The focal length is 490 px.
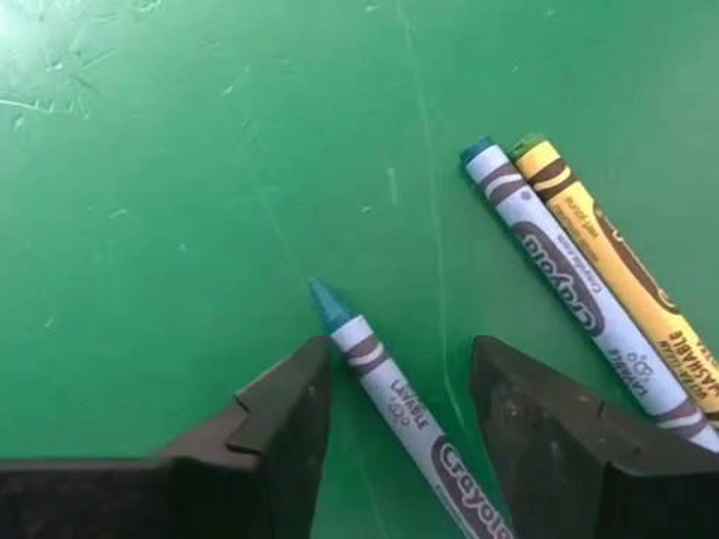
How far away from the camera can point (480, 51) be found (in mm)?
112

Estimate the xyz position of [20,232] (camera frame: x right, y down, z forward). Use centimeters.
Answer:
(-8.4, -0.9, 11.9)

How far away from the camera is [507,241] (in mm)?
107

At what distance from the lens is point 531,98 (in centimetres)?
10.9

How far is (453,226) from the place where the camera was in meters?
0.108

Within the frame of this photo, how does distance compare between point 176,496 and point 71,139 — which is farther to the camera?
point 71,139

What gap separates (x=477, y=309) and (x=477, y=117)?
0.043m

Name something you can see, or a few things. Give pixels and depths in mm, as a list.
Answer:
- blue crayon [400, 412]: 100 mm

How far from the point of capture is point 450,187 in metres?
0.109

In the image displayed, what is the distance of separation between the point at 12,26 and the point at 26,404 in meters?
0.096

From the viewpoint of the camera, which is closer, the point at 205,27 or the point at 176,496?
the point at 176,496

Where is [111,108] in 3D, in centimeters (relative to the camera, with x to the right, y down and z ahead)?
(-6.1, -4.0, 12.0)

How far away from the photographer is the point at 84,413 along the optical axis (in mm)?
113

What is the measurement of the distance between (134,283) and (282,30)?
7.0cm

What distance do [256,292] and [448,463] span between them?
0.056 m

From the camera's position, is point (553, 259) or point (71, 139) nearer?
point (553, 259)

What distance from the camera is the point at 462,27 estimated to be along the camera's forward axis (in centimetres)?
11.3

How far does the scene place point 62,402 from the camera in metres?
0.114
